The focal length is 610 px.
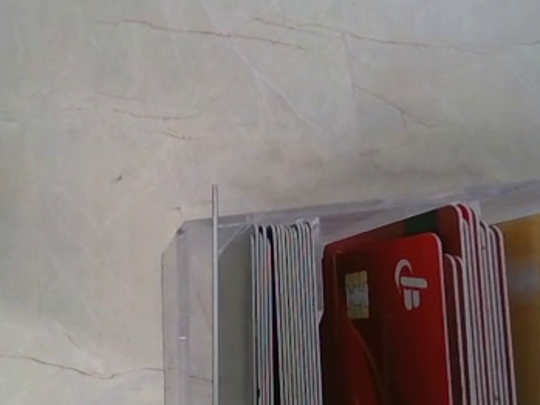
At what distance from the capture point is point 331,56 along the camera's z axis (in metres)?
0.202

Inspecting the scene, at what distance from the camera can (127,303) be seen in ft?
0.633

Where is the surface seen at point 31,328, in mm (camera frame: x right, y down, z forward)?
(-80, 42, 195)

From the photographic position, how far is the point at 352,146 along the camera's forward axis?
0.195 meters

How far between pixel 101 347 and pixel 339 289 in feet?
0.285

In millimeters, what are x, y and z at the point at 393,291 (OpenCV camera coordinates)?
(26, 19, 131)

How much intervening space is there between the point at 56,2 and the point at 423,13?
126mm

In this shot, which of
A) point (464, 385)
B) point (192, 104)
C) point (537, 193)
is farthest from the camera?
point (192, 104)

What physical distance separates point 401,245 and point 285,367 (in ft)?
0.116

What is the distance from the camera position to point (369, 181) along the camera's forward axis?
0.191 m

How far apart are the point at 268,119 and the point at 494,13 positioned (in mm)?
74

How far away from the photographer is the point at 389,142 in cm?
19.3

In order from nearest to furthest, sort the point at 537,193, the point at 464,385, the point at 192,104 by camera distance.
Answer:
the point at 464,385 < the point at 537,193 < the point at 192,104

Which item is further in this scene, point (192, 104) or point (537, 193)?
point (192, 104)

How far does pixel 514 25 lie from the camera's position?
0.645 ft

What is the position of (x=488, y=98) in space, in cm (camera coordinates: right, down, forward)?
(6.4, -3.0, 19.3)

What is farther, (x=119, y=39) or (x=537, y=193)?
(x=119, y=39)

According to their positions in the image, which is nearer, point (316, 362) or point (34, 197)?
point (316, 362)

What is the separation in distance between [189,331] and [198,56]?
0.092 m

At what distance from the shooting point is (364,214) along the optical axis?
0.189 metres

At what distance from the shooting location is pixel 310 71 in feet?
0.662

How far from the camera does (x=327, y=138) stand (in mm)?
196
